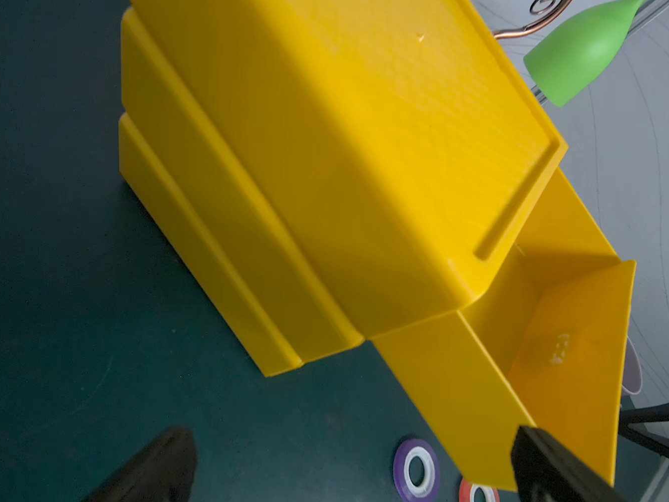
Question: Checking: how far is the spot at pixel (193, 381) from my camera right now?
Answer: about 10.1 in

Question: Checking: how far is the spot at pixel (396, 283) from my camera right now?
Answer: about 5.2 in

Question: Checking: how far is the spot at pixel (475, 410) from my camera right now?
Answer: about 5.5 in

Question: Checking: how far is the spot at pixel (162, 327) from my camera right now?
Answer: about 10.3 in

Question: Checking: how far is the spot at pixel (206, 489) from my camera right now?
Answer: about 9.3 in

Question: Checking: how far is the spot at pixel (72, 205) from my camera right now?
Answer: about 10.4 in

